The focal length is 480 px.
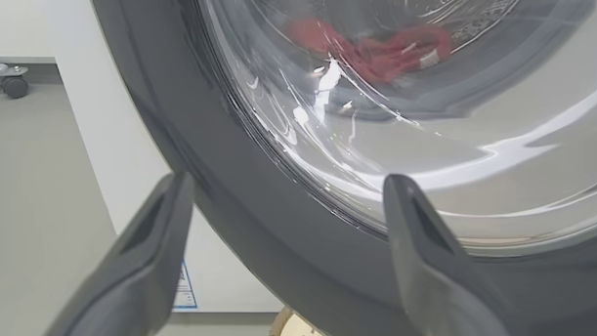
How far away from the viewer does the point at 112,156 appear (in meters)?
0.44

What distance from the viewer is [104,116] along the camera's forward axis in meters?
0.41

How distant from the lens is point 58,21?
1.157 feet

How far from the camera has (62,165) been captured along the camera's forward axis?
2.713ft

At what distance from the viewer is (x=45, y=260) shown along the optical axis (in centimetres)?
67.3

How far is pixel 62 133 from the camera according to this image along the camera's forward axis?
891 mm

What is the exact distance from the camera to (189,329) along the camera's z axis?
59.4 cm

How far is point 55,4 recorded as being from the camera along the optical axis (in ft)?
1.12

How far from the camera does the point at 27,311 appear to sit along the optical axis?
0.61 metres
